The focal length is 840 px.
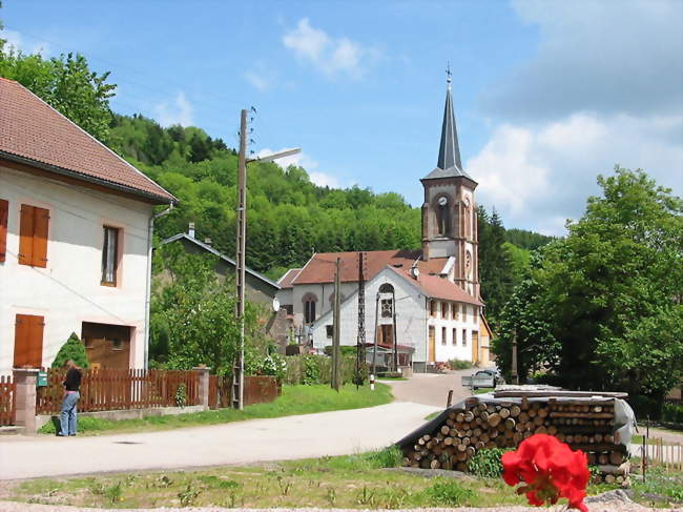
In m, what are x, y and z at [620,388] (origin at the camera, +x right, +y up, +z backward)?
(12.88, -6.11, -38.75)

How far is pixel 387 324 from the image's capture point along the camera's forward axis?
260 ft

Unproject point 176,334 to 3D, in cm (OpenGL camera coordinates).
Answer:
(-526, -251, -2669)

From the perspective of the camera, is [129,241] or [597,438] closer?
[597,438]

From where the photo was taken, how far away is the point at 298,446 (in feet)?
57.6

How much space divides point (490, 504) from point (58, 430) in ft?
40.3

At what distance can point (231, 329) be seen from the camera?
82.4ft

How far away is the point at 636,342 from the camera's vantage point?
33.3 metres

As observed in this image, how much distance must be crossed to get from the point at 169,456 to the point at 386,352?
193 ft

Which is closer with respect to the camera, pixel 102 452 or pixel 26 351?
pixel 102 452

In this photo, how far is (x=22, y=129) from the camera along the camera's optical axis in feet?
76.9

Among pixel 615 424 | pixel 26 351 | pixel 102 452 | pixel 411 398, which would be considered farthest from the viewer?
pixel 411 398

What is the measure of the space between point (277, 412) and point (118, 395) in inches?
264

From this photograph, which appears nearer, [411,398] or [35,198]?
[35,198]

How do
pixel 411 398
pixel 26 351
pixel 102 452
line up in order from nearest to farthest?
pixel 102 452 → pixel 26 351 → pixel 411 398

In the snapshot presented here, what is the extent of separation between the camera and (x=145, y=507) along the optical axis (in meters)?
8.75

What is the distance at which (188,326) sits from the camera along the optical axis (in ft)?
86.4

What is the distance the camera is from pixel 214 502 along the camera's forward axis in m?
9.10

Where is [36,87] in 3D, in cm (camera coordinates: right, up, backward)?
(-1373, 756, -3775)

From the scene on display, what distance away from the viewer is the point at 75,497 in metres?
9.24

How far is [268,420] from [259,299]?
2917 cm

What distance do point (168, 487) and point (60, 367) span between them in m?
11.7

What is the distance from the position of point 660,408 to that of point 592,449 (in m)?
24.9
